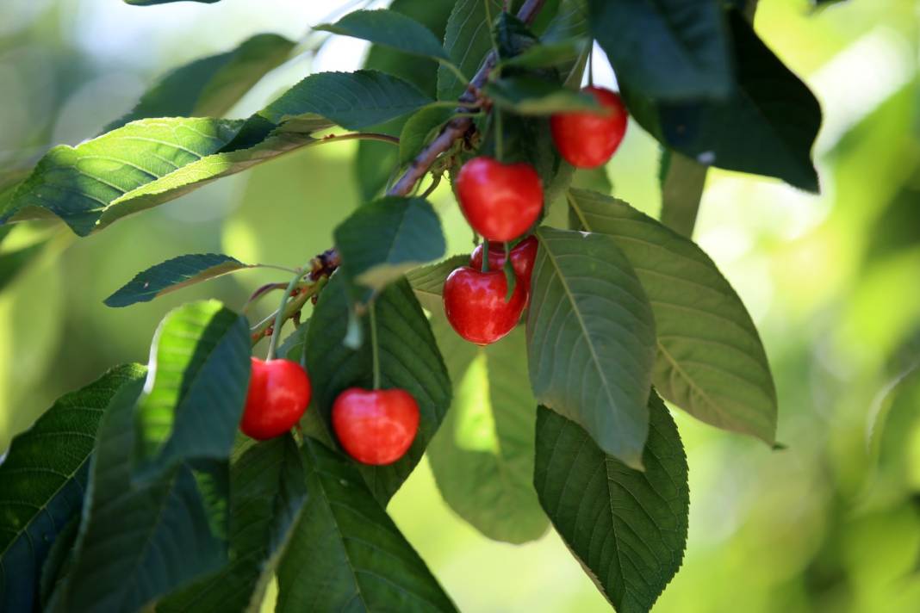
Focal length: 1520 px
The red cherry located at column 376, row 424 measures 2.1 cm across.
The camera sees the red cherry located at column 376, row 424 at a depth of 37.4 cm.
